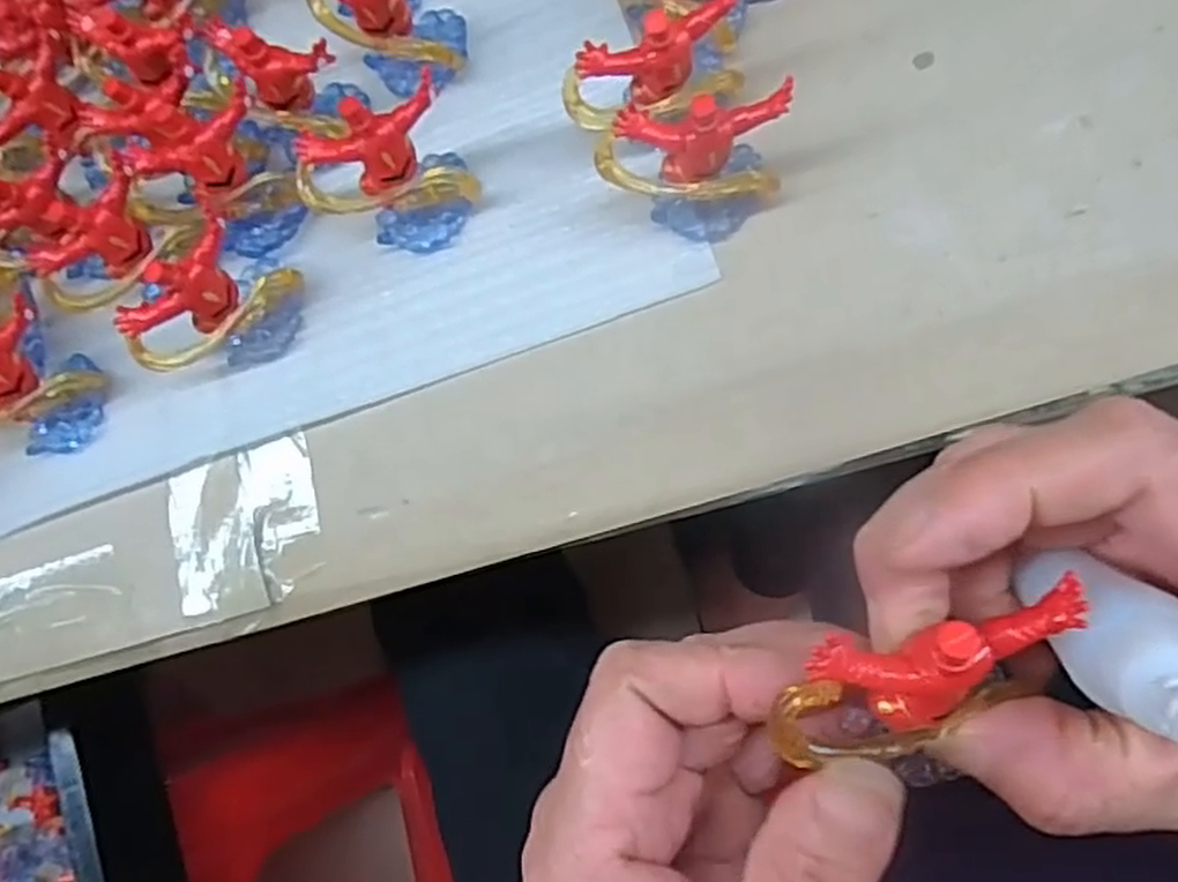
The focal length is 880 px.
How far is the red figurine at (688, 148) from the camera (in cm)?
26.6
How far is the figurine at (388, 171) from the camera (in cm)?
28.2
